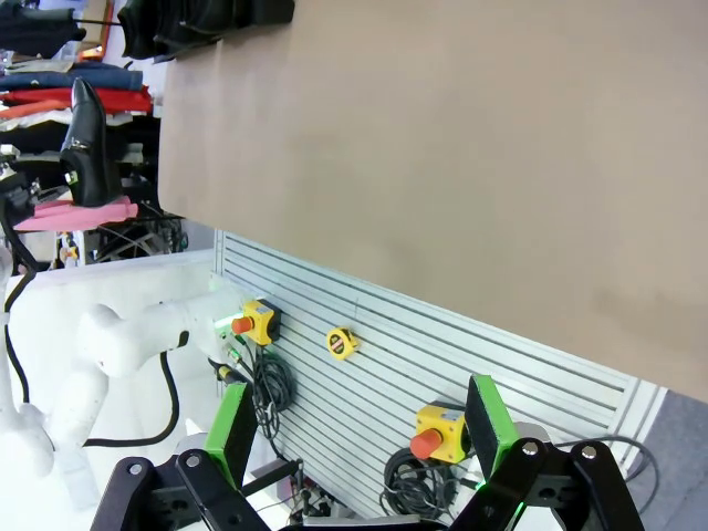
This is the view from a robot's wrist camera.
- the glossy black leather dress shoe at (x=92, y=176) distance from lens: 589 mm.
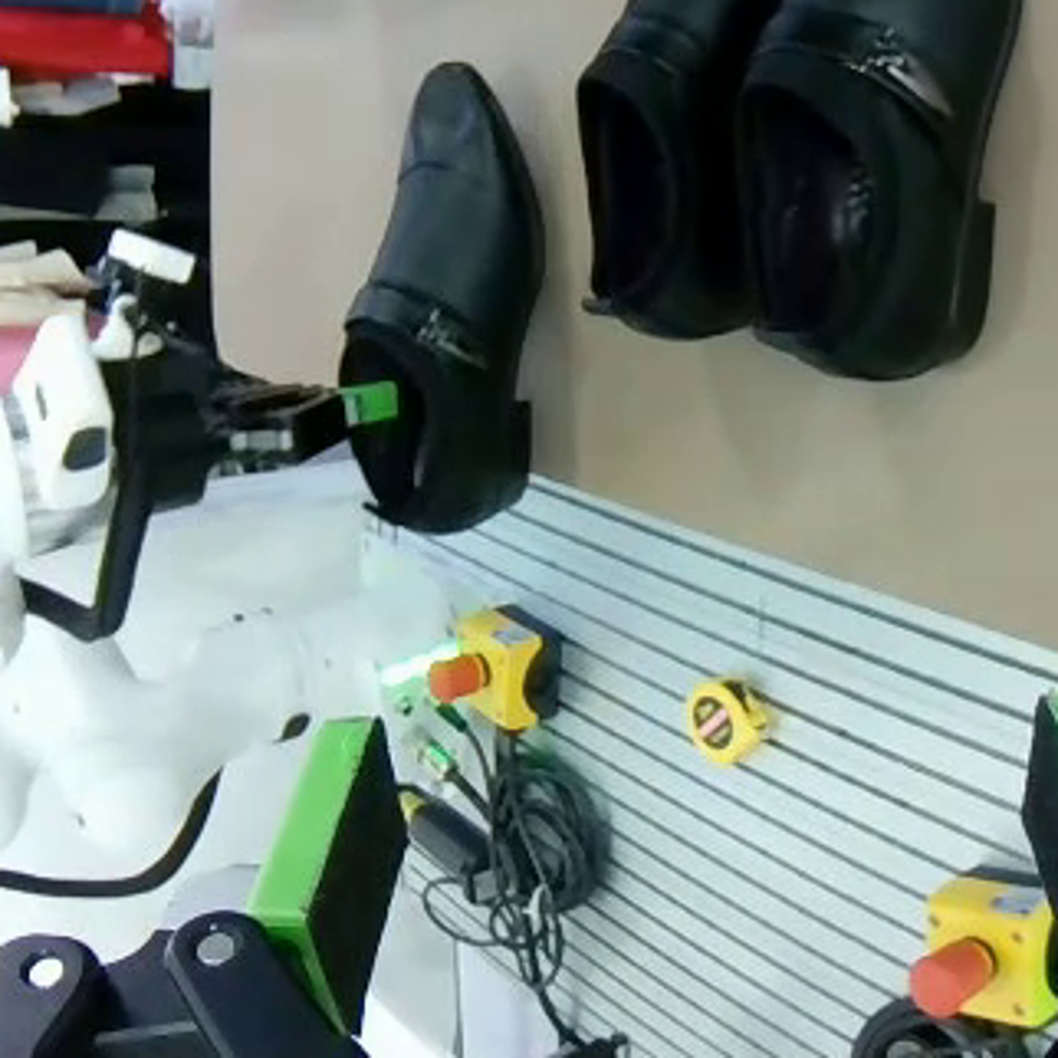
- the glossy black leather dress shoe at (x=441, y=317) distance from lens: 658 mm.
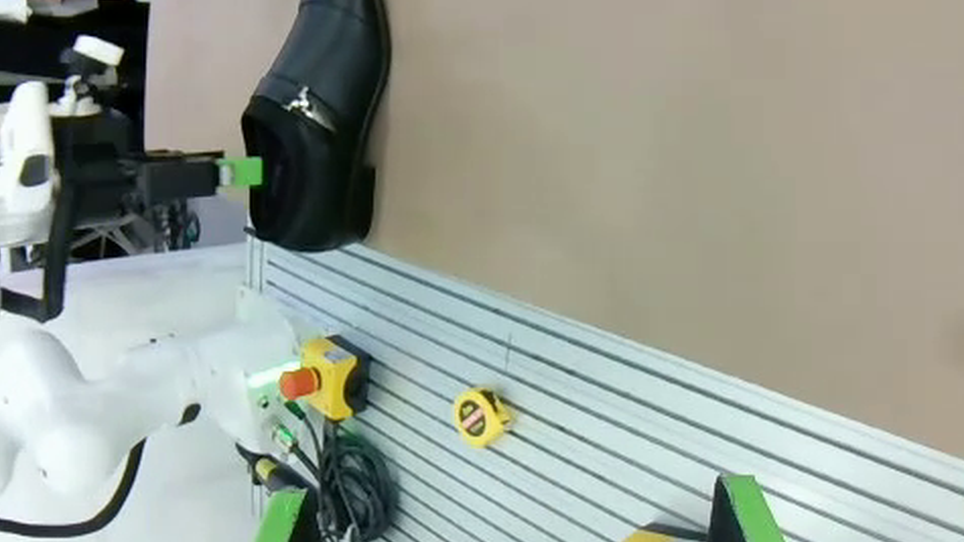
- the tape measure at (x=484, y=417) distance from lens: 744 mm.
